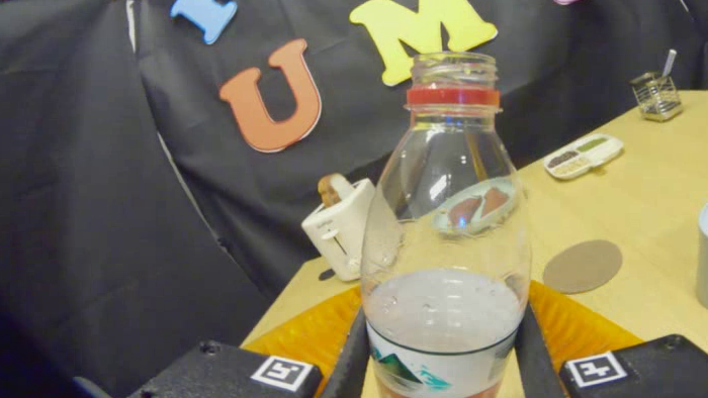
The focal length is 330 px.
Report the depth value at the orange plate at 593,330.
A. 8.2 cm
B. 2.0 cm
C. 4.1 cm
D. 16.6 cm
A.
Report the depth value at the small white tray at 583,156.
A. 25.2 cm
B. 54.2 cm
B.
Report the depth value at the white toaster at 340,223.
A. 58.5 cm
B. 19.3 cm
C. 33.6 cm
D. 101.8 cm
A.
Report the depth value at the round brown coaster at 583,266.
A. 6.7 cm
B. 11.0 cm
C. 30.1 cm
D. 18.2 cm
C.
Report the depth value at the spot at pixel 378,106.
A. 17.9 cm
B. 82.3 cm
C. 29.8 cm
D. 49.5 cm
B.
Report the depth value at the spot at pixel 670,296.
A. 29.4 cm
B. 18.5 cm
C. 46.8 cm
B.
